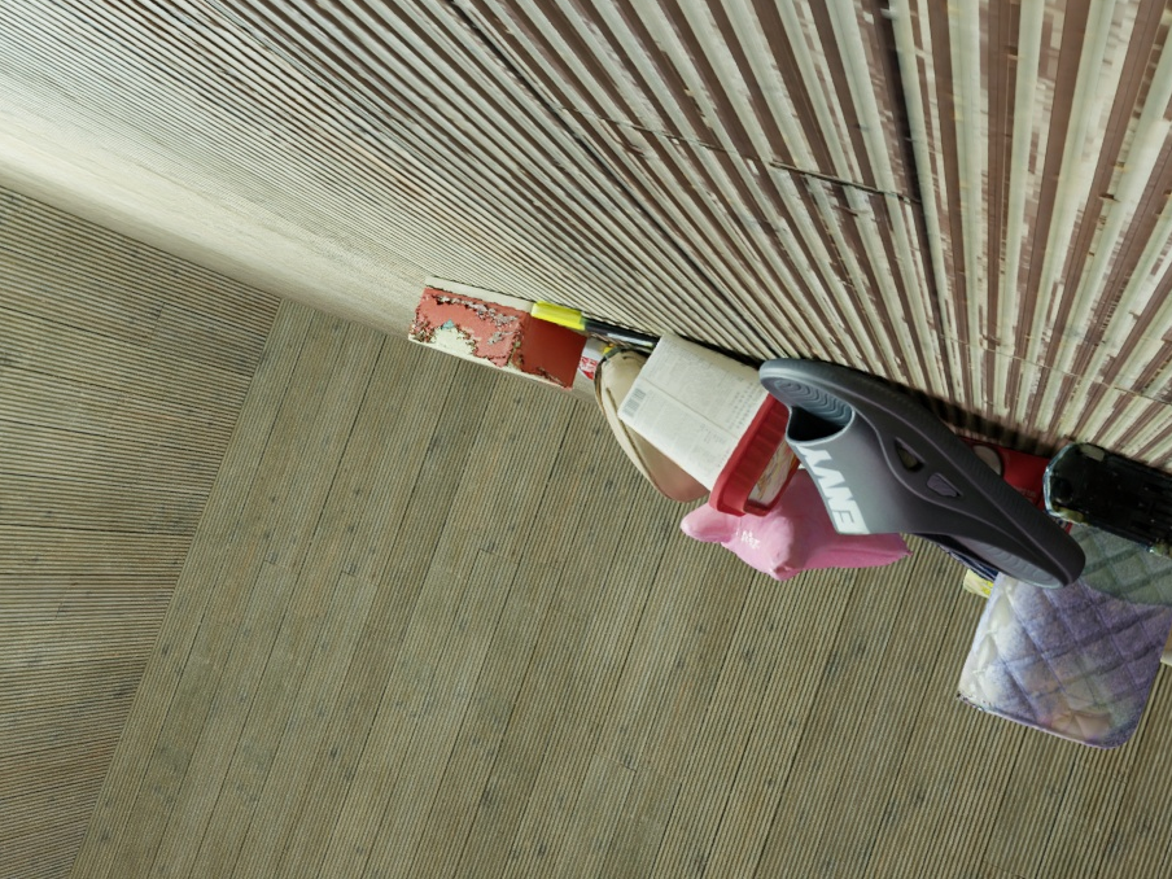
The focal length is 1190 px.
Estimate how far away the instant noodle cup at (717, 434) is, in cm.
90.6
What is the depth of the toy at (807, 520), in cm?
98.1
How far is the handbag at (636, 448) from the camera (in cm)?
108.4
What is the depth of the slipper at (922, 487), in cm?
80.2
